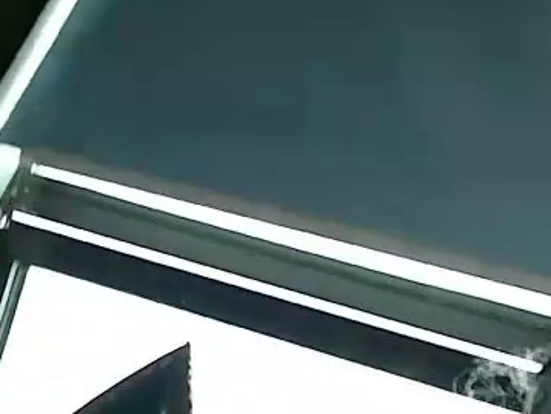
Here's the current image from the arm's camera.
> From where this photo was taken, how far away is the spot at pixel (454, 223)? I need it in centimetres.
The spot at pixel (454, 223) sits about 71.7 centimetres away.
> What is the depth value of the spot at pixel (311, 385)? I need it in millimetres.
Approximately 812 millimetres.
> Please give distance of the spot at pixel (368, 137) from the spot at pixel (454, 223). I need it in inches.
The distance is about 5.0 inches.
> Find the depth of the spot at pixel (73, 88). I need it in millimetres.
782 millimetres, roughly.
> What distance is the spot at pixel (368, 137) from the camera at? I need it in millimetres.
About 751 millimetres from the camera.
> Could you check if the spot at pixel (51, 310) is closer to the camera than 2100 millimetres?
yep
